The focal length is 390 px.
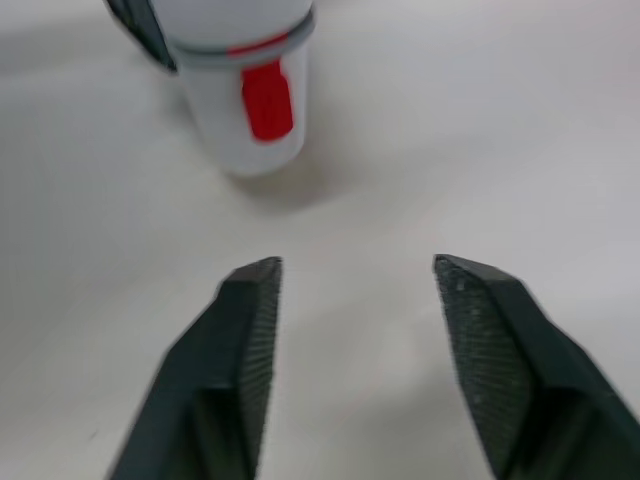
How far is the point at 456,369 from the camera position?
0.087m

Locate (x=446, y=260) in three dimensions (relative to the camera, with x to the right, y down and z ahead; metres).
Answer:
(0.030, 0.005, 0.095)

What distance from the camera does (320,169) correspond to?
0.168m

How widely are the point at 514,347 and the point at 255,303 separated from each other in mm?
44

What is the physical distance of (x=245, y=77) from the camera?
0.118 metres

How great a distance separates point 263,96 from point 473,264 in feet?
0.269

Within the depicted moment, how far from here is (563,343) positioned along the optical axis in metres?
0.062

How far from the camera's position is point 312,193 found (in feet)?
0.533

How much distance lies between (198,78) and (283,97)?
2.7 cm

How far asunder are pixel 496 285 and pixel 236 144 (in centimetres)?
10.2

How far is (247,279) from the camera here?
0.078m

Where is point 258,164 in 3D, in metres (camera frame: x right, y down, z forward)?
(-0.024, -0.029, 0.147)

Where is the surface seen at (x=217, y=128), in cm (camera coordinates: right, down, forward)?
(-3.7, -3.9, 13.7)

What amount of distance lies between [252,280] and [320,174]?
98 mm

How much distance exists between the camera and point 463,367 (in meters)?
0.083

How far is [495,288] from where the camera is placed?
0.072 metres

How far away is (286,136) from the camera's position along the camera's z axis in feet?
0.463
